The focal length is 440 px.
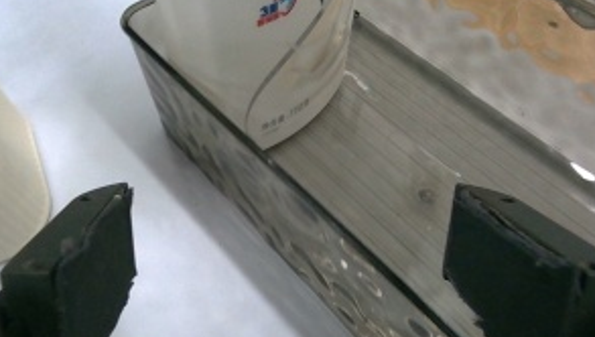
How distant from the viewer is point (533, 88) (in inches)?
9.34

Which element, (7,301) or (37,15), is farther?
(37,15)

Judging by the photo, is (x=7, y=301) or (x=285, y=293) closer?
(x=7, y=301)

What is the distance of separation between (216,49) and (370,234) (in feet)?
0.372

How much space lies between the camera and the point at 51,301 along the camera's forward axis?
2.39 inches

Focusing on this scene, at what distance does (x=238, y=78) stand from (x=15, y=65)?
18.1 cm

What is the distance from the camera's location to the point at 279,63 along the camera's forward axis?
187 mm

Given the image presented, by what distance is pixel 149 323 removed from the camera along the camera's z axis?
189 mm

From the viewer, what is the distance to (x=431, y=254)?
0.700ft

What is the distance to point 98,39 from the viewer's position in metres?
0.281

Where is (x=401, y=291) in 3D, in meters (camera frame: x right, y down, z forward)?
(0.028, 0.034, 0.125)

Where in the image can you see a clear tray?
(228, 175)

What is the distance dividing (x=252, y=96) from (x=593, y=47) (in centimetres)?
14.7

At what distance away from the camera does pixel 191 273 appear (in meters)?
0.203

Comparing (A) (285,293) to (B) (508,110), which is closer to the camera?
(A) (285,293)

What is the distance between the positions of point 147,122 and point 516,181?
200 millimetres

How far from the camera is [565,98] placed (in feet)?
0.745

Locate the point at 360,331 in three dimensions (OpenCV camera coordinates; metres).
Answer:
(0.025, 0.066, 0.179)
